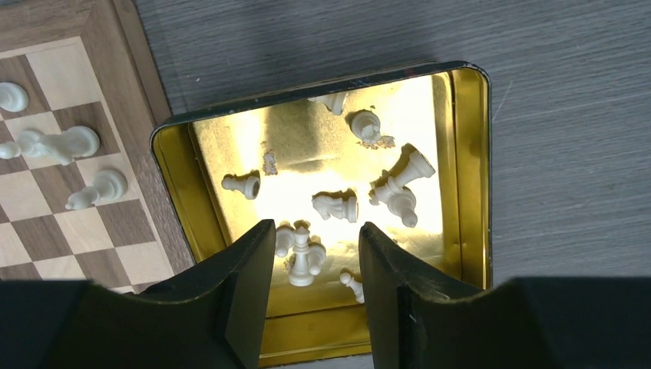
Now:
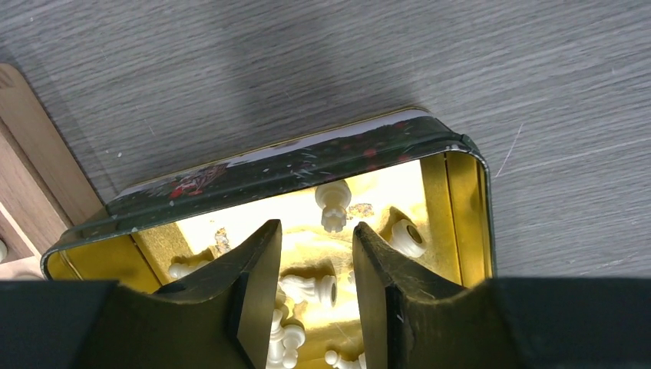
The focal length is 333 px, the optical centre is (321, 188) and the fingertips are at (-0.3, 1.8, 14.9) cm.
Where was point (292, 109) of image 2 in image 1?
[342, 54]
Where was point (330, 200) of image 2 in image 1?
[365, 123]
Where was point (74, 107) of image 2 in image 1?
[169, 36]
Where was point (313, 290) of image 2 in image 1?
[341, 207]
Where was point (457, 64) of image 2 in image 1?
[467, 30]
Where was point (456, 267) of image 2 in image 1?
[454, 201]
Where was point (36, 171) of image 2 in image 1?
[139, 79]
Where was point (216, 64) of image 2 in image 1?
[289, 12]
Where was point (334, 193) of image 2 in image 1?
[366, 119]
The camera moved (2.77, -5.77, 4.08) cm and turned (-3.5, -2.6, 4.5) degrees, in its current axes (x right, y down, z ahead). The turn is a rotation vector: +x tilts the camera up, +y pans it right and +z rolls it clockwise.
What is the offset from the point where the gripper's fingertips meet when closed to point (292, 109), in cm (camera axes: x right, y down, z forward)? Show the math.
Match in image 1: (342, 54)
Lens distortion: small
Corrected for the turn = (342, 54) rotated by (3.5, 2.6, -4.5) degrees = (346, 27)
Parallax in y = 27 - 109 = -82 px
Pixels from centre = 27 - 188 = -161 px
Depth = (focal length · move down - pixels from centre · move ahead) / parallax = (333 · (-5.77) - (-161) · 4.08) / (-82) = (-1921.41 - (-656.88)) / (-82) = -1264.53 / (-82) = 15.4 cm
Right of the camera = (x - centre x) · depth / focal length = (292 - 321) · 15.4 / 333 = -1.3 cm
Down from the camera = (y - centre y) · depth / focal length = (109 - 188) · 15.4 / 333 = -3.7 cm
Offset = (right, down, depth) - fingertips = (-1.3, -3.7, 15.4) - (-0.3, 1.8, 14.9) = (-1.0, -5.5, 0.5) cm
If I closed now, would that point be between the fingertips? no
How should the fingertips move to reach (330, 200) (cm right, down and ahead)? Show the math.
Match in image 1: (365, 123)
Lens distortion: small
Corrected for the turn = (365, 123) rotated by (3.5, 2.6, -4.5) degrees = (375, 97)
Parallax in y = 97 - 200 = -103 px
Pixels from centre = 97 - 188 = -91 px
Depth = (focal length · move down - pixels from centre · move ahead) / parallax = (333 · (-5.77) - (-91) · 4.08) / (-103) = (-1921.41 - (-371.28)) / (-103) = -1550.13 / (-103) = 15.0 cm
Right of the camera = (x - centre x) · depth / focal length = (330 - 321) · 15.0 / 333 = 0.4 cm
Down from the camera = (y - centre y) · depth / focal length = (200 - 188) · 15.0 / 333 = 0.5 cm
Offset = (right, down, depth) - fingertips = (0.4, 0.5, 15.0) - (-0.3, 1.8, 14.9) = (0.7, -1.3, 0.1) cm
If I closed now, would that point be between the fingertips? maybe
